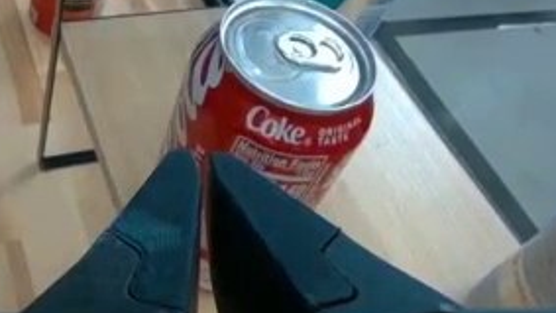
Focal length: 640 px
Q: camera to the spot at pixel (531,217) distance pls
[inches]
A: 71.6 in
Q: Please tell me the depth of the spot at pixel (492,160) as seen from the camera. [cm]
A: 191.2 cm
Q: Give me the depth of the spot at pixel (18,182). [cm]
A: 44.7 cm
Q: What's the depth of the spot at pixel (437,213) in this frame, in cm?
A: 36.1 cm
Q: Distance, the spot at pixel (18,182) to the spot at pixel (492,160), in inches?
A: 65.1 in
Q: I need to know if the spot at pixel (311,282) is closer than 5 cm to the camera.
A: no
